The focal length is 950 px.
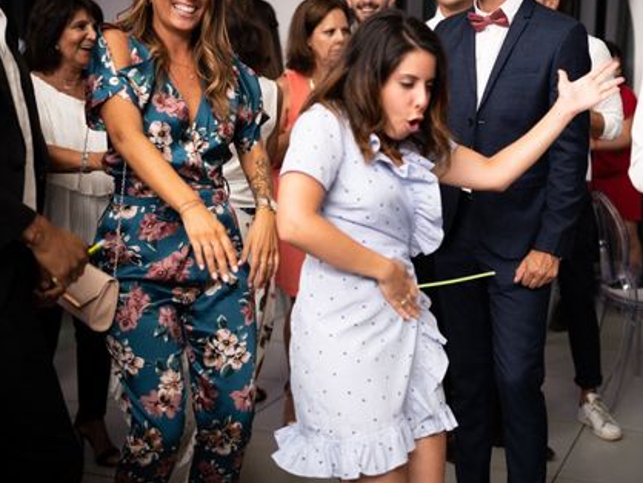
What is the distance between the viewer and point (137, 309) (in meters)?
2.36

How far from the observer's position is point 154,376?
7.78 feet

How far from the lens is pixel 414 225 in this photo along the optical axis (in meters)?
2.17

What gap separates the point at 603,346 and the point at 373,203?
348 centimetres

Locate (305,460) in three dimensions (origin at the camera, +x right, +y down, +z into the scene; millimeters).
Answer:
(-33, 468, 2058)

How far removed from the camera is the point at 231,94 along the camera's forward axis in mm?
2435

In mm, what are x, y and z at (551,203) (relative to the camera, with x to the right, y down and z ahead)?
(646, -105, 2627)

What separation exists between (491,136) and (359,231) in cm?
79

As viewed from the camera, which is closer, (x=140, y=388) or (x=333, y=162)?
(x=333, y=162)

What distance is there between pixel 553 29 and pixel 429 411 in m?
1.17

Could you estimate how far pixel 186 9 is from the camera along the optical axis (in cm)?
237

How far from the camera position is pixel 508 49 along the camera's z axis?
104 inches

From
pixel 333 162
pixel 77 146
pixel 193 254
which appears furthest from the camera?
pixel 77 146

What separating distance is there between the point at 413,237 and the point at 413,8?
195 inches

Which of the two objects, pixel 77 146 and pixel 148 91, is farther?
pixel 77 146

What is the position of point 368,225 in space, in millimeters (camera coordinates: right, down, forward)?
(102, -35, 2055)

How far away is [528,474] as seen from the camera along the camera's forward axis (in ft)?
8.77

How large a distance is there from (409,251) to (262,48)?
165cm

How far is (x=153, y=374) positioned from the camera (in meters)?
2.37

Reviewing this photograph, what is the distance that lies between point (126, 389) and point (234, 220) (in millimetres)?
496

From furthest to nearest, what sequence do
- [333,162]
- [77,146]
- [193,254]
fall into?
[77,146] → [193,254] → [333,162]

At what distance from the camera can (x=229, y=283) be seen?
241 centimetres
